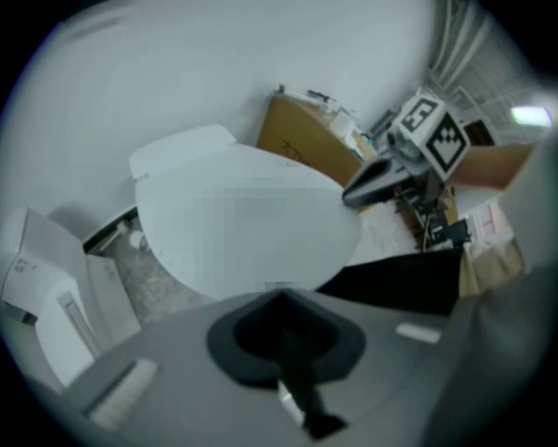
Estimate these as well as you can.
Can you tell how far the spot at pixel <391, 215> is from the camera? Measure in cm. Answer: ~196.7 cm
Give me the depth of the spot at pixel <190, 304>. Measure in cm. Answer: ~55.7 cm
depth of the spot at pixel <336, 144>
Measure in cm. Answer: ~51.1 cm
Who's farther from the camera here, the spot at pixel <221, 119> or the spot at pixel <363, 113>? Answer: the spot at pixel <363, 113>
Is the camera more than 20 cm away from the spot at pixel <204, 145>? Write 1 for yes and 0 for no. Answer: 1
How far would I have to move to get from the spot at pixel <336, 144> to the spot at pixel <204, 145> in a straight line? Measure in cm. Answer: ~54.2 cm
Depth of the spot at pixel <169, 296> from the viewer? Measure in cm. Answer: ~52.4 cm
